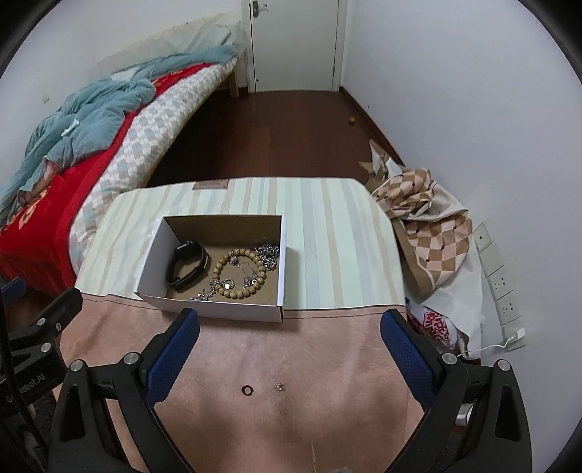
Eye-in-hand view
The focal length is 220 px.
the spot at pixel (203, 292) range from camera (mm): 295
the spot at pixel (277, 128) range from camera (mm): 1398
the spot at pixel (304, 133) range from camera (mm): 1359
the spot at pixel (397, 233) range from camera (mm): 626
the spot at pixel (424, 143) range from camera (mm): 846
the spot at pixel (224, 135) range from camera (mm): 1354
